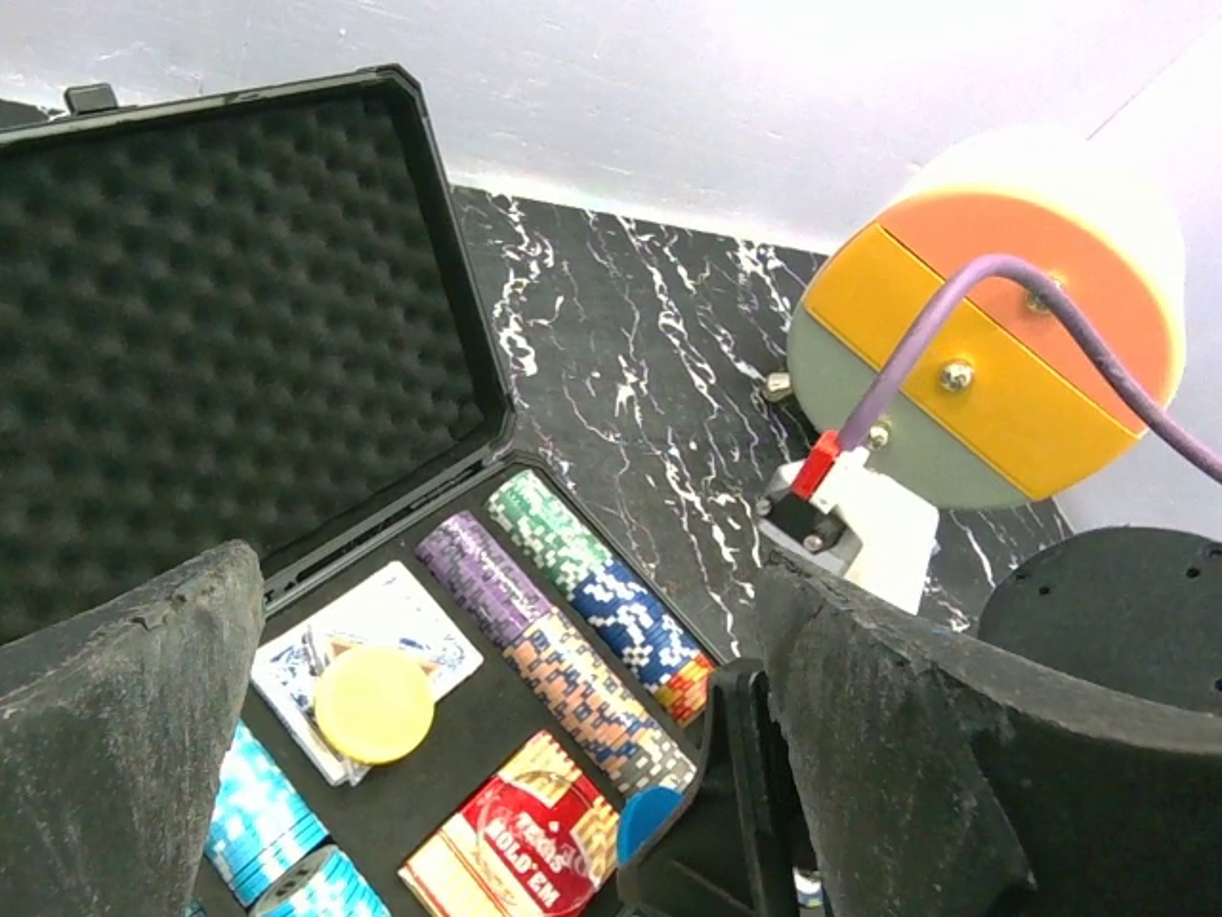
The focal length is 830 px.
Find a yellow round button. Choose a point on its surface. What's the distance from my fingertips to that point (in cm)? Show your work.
Where the fingertips would meet: at (506, 565), depth ≈ 14.9 cm
Yellow round button: at (375, 696), depth ≈ 34.5 cm
Ahead = object depth - fingertip depth = 34.5 - 14.9 = 19.6 cm
Right of the fingertips ≈ -5.8 cm
Down from the fingertips ≈ 7.8 cm
Distance = sqrt(ahead^2 + right^2 + down^2) = sqrt(19.6^2 + (-5.8)^2 + 7.8^2) = 21.9 cm
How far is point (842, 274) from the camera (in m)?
0.58
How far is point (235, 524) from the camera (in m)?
0.38
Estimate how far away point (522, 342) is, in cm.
61.4
